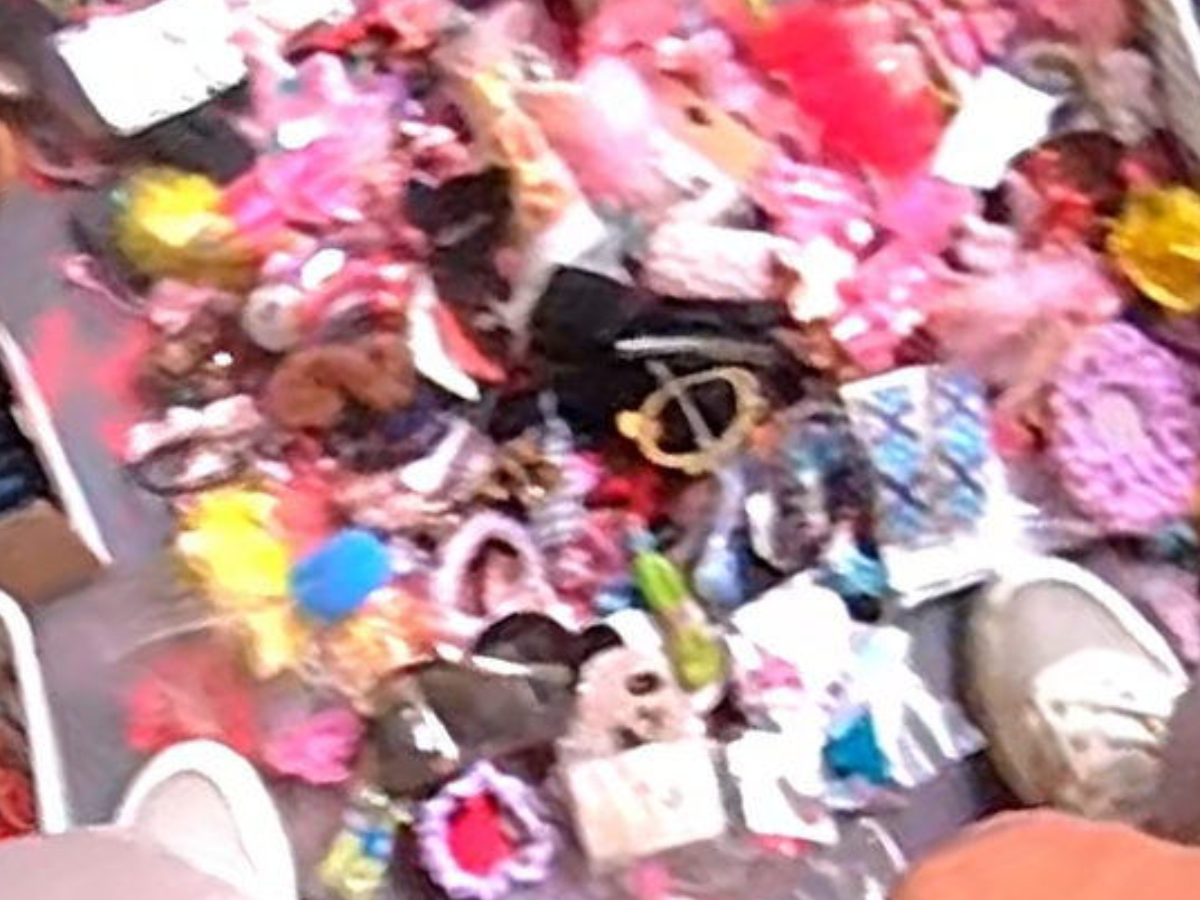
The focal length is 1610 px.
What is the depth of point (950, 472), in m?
0.747
